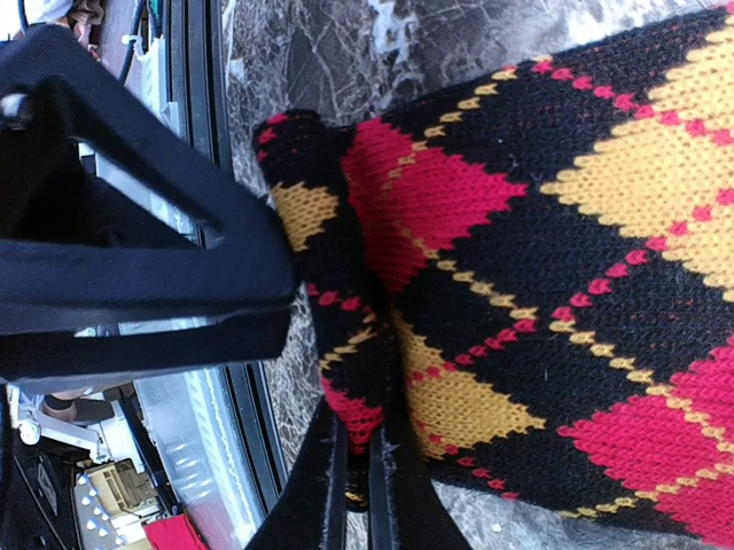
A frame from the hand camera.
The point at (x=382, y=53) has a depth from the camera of 78 millimetres.
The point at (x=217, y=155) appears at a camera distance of 151 millimetres.
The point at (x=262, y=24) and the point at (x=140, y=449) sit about 799 millimetres from each other.
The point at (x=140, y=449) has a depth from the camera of 653 millimetres.
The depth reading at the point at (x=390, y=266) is 73 millimetres.
